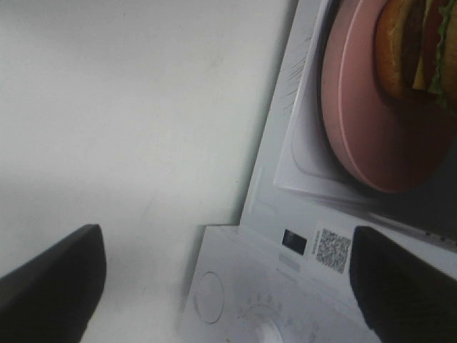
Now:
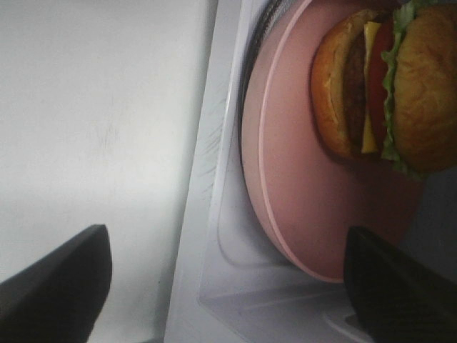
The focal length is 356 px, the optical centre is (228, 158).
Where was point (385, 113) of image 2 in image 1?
[437, 54]
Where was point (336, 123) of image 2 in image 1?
[394, 65]
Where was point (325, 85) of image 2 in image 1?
[390, 33]
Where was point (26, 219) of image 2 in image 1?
[160, 112]
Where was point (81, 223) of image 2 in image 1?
[192, 123]
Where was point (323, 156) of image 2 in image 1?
[377, 97]
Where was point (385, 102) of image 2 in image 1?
[437, 45]
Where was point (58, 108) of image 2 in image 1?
[188, 33]
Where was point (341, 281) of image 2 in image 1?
[384, 189]
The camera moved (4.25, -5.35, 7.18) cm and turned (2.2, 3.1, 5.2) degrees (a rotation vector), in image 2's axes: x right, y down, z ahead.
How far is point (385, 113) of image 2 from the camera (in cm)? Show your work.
Match in image 1: (437, 54)
Lens distortion: small
With the camera's turn undone = (437, 54) rotated by (-2.2, -3.1, -5.2) degrees = (401, 55)
Disparity in y = 55 - 113 = -58 px
Pixels from centre = 55 - 158 = -103 px
Depth = (focal length * move down - pixels from centre * move ahead) / disparity = (356 * (-5.35) - (-103) * 7.18) / (-58) = (-1904.6 - (-739.54)) / (-58) = -1165.06 / (-58) = 20.1 cm
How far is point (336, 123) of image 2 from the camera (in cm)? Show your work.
Match in image 1: (394, 65)
Lens distortion: small
With the camera's turn undone = (394, 65) rotated by (-2.2, -3.1, -5.2) degrees = (362, 68)
Disparity in y = 68 - 123 = -55 px
Pixels from centre = 68 - 158 = -90 px
Depth = (focal length * move down - pixels from centre * move ahead) / disparity = (356 * (-5.35) - (-90) * 7.18) / (-55) = (-1904.6 - (-646.2)) / (-55) = -1258.4 / (-55) = 22.9 cm
